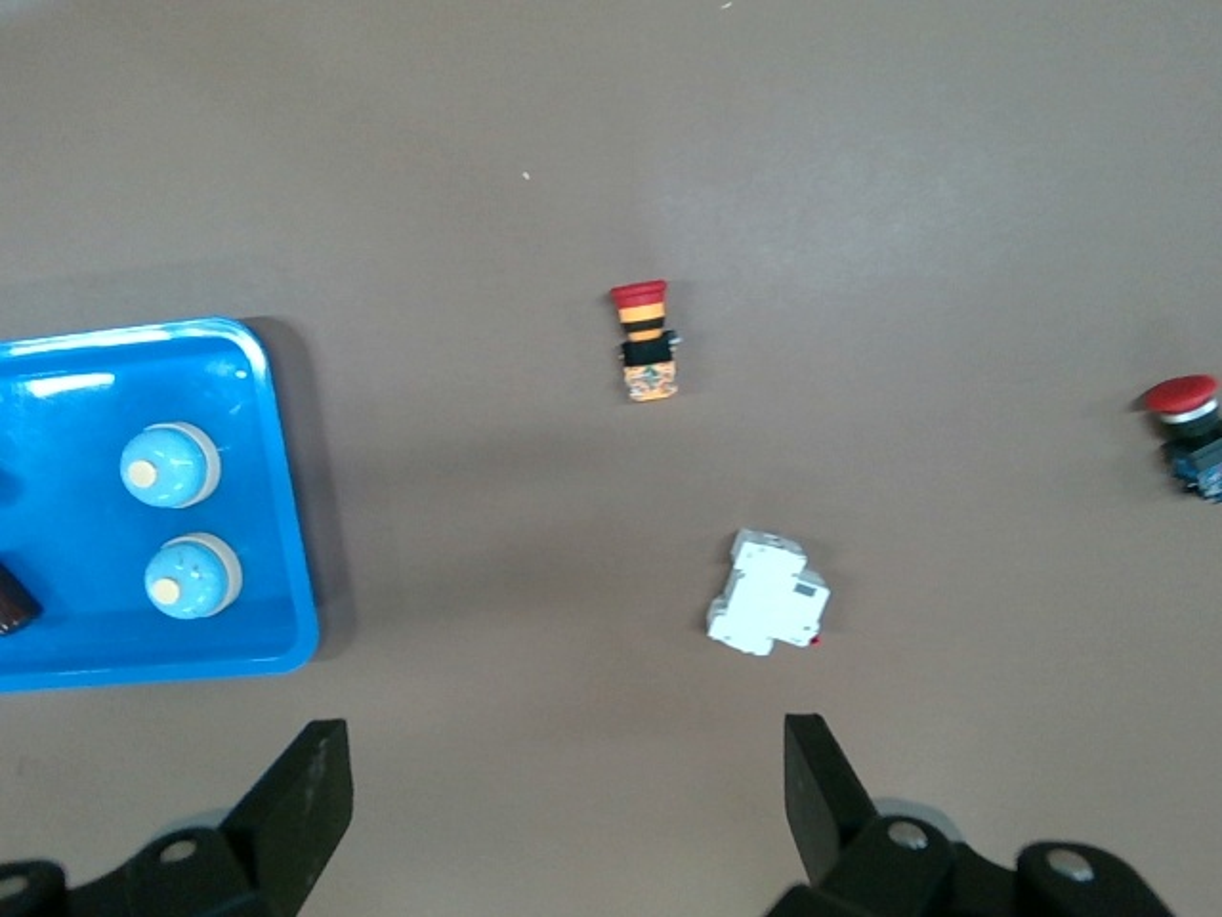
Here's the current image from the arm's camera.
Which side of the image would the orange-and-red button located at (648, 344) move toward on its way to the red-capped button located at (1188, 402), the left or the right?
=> right
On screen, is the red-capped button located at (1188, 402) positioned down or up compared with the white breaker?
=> up
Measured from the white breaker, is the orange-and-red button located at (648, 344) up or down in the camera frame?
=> up
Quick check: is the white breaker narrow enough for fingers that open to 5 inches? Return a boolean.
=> True
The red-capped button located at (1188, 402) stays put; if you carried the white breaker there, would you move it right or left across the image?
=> right
